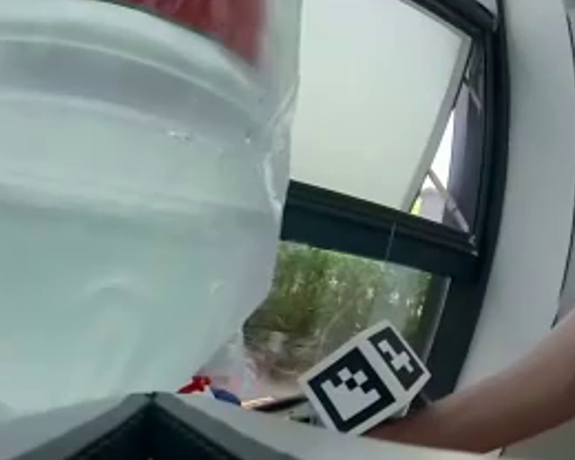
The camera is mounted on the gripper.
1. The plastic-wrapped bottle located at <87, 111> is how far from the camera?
Its depth is about 9.0 centimetres.
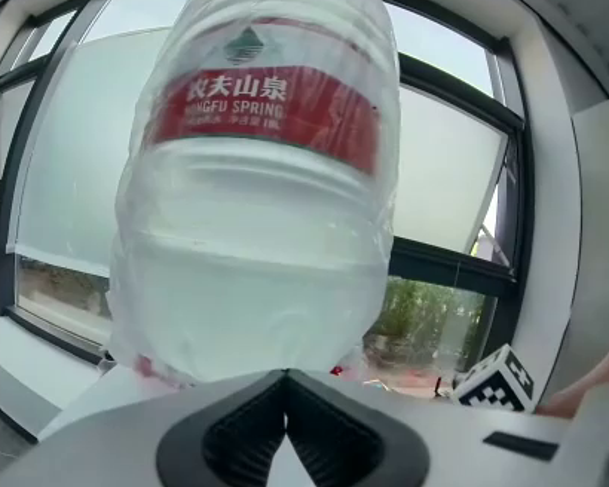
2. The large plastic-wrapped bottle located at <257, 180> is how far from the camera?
Its depth is about 12.0 centimetres.
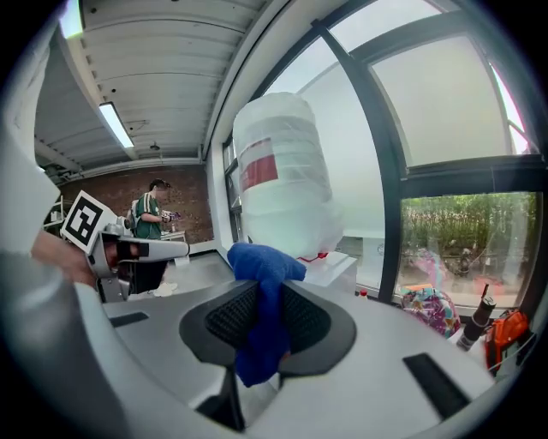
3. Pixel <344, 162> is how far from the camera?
Its depth is about 74.0 centimetres.
